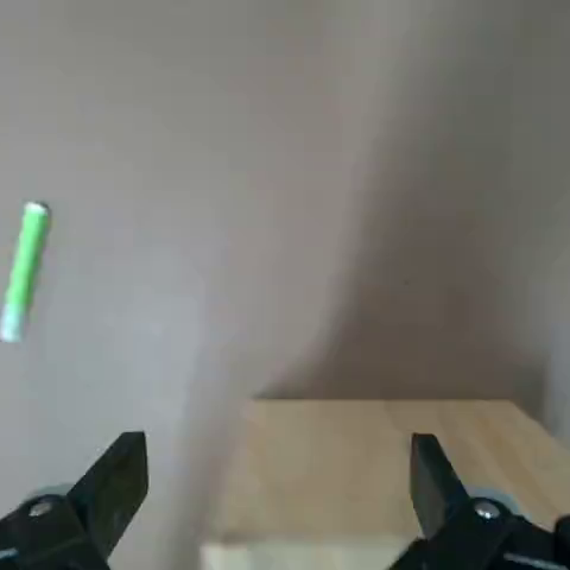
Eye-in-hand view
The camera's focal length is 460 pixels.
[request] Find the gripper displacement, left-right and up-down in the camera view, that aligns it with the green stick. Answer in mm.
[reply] The offset is 247 millimetres to the left and 35 millimetres up.
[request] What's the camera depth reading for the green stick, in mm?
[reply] I'd estimate 411 millimetres.
